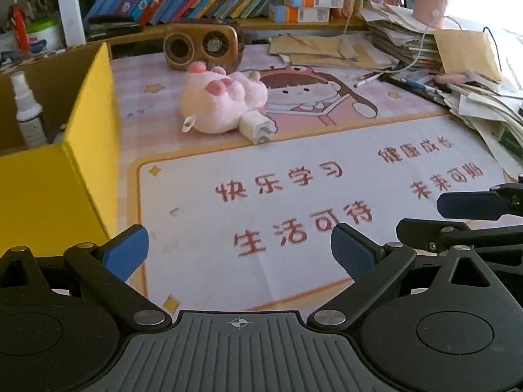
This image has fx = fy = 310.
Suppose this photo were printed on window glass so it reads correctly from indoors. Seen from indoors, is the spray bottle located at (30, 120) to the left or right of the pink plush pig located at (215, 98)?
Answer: left
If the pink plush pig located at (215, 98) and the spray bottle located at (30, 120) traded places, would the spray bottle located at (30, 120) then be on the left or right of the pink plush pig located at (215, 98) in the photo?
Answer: right
